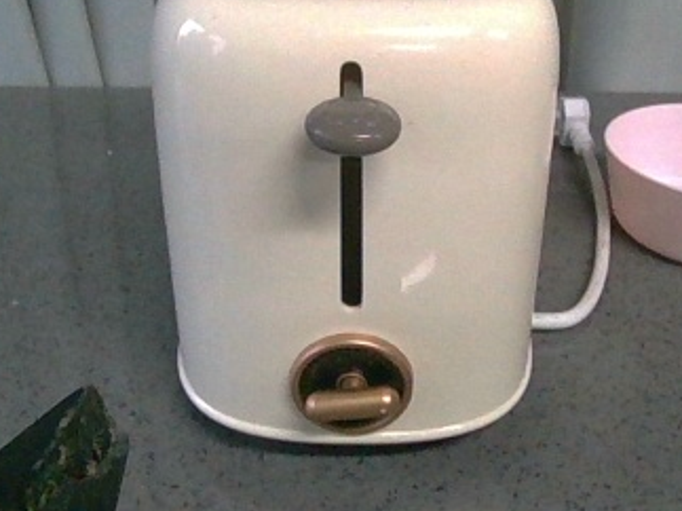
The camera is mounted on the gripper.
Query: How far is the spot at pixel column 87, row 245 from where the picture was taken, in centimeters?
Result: 43.1 cm
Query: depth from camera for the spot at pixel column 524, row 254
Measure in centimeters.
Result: 26.8 cm
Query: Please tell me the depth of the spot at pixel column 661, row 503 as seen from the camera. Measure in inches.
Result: 11.1 in
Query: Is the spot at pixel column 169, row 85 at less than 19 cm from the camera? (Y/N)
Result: N
